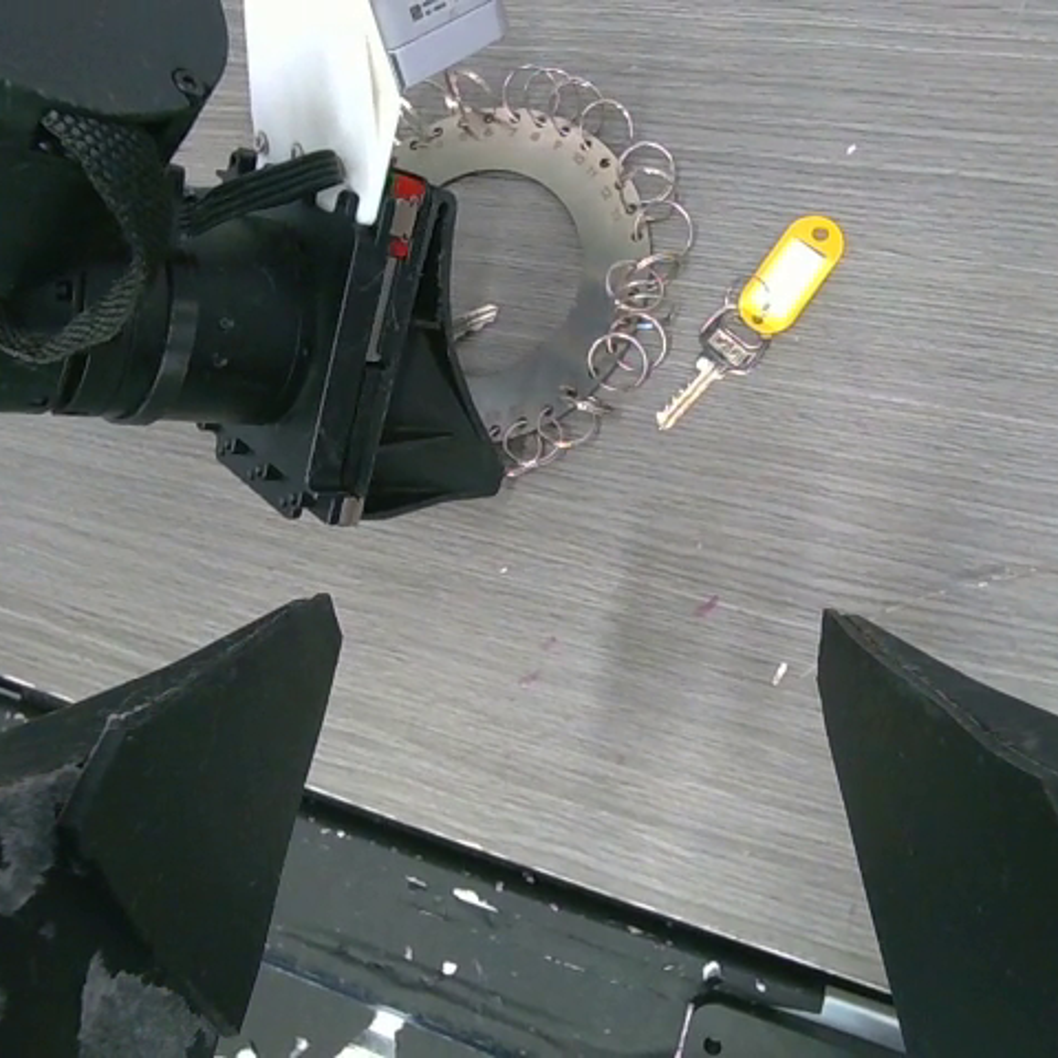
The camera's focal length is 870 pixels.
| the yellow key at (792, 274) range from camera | 31.3 cm |
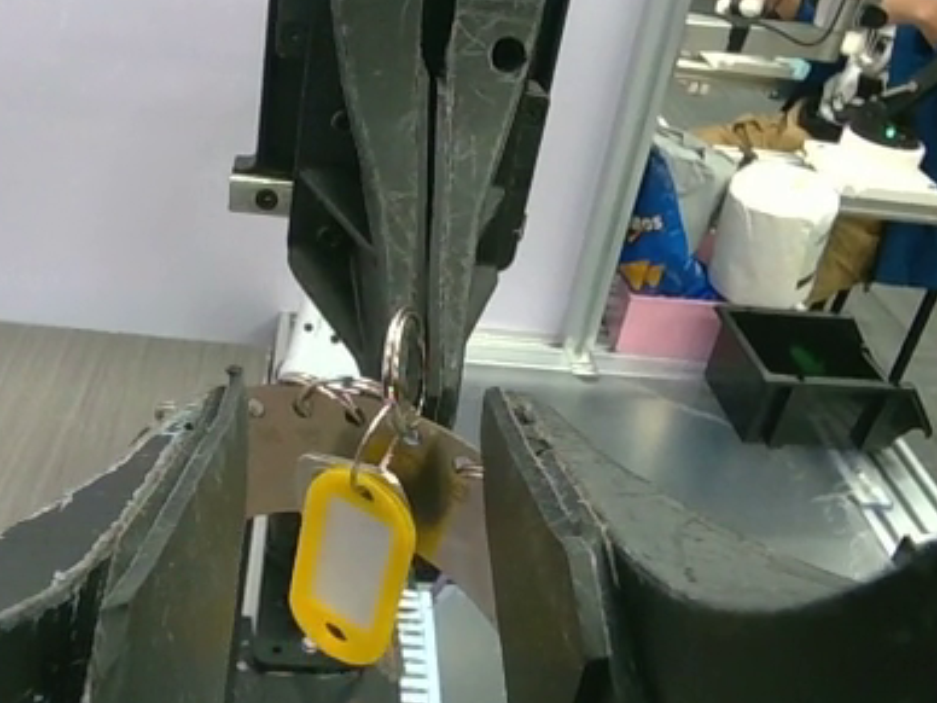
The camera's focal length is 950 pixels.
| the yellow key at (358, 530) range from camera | 16.3 cm |
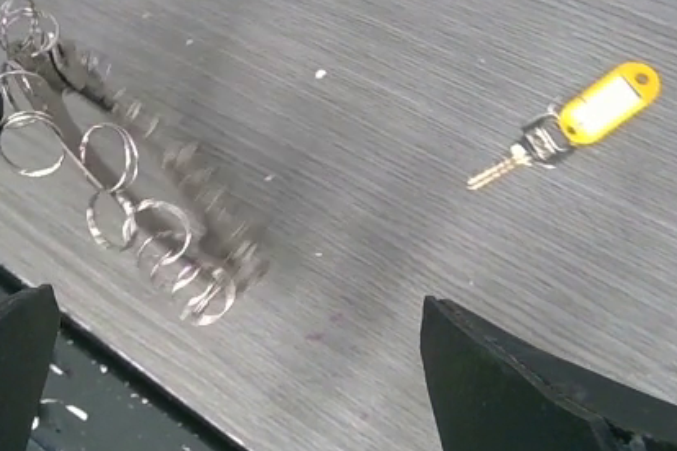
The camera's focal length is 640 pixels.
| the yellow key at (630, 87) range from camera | 29.3 cm |
